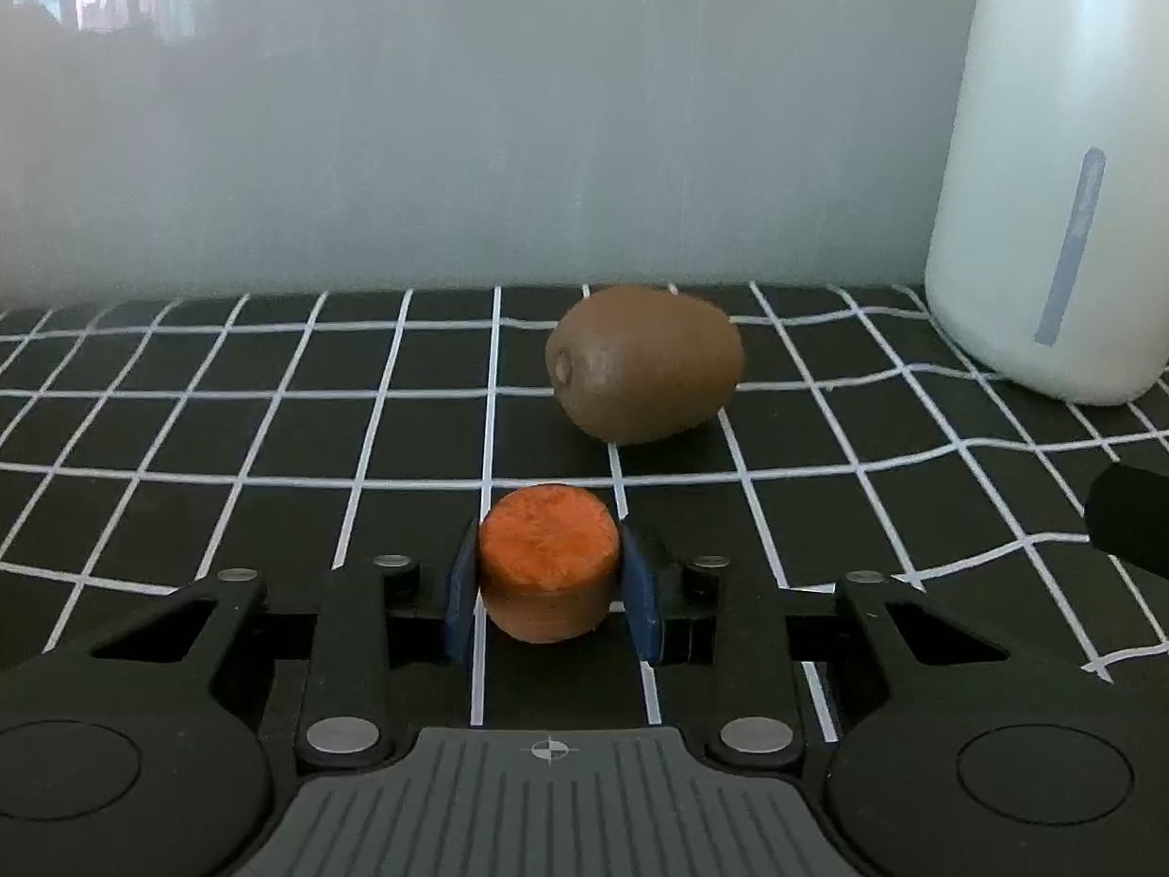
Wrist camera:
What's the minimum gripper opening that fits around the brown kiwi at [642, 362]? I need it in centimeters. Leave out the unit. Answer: 5.8
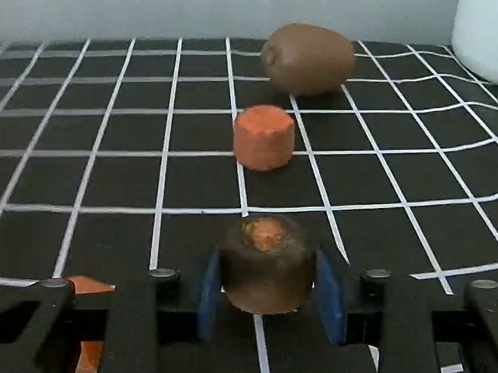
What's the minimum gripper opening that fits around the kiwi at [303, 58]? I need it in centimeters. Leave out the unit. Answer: 5.8
